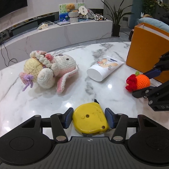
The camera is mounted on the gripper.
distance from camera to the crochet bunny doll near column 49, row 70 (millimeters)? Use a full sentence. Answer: The photo places the crochet bunny doll near column 49, row 70 at a depth of 160 mm.
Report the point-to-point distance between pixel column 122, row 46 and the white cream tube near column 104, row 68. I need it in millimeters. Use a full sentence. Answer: Taking depth into account, pixel column 122, row 46 and the white cream tube near column 104, row 68 are 209 mm apart.
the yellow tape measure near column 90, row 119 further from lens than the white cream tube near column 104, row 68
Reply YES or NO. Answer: NO
